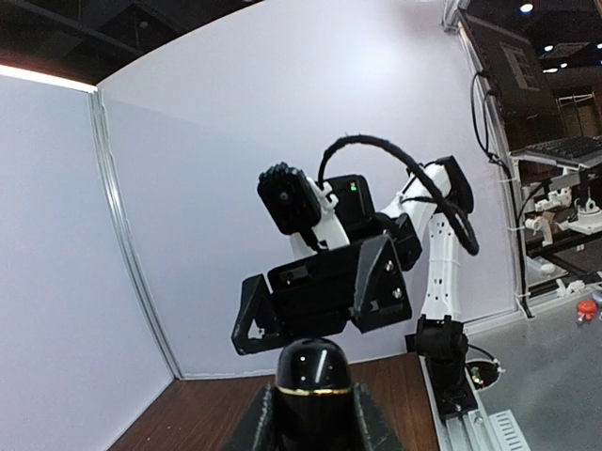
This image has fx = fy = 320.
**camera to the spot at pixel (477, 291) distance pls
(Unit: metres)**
0.686 meters

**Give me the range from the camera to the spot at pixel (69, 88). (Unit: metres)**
0.702 meters

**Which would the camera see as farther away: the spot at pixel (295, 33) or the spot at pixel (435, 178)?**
the spot at pixel (295, 33)

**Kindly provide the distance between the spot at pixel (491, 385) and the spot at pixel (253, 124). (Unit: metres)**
0.759 meters

